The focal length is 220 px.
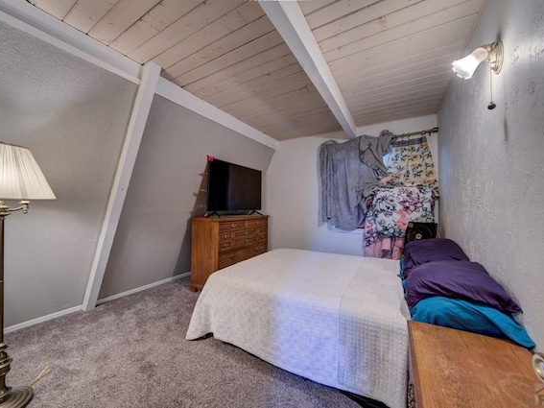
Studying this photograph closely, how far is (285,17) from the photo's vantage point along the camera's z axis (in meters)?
1.12

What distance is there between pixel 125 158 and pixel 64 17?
3.07 feet

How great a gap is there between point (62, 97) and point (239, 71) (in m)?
1.28

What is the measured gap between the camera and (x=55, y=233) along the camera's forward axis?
70.5 inches

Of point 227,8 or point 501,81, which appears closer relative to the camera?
point 501,81

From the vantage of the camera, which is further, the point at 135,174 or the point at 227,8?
the point at 135,174

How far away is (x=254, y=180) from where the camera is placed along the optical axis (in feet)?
11.5

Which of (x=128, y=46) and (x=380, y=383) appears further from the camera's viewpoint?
(x=128, y=46)

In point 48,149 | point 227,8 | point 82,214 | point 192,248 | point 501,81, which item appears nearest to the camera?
point 501,81

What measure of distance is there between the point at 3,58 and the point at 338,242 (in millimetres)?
3623

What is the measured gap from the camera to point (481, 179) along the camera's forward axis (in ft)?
4.45

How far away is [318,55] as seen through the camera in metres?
1.58

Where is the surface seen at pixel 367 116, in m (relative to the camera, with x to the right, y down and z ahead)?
(1.22, -1.11, 2.87)

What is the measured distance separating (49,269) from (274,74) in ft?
8.39

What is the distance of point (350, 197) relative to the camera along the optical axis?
3.17m

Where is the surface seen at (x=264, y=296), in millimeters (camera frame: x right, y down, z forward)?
(-53, 611, 1466)

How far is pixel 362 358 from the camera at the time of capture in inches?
47.4

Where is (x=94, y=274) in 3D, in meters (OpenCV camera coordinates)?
(-1.69, 0.67, 2.06)

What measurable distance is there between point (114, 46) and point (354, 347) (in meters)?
2.49

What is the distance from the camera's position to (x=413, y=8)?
1.30 metres

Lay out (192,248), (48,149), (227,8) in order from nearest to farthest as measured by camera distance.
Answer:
(227,8), (48,149), (192,248)

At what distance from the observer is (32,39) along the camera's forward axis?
4.10 ft

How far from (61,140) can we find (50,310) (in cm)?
155
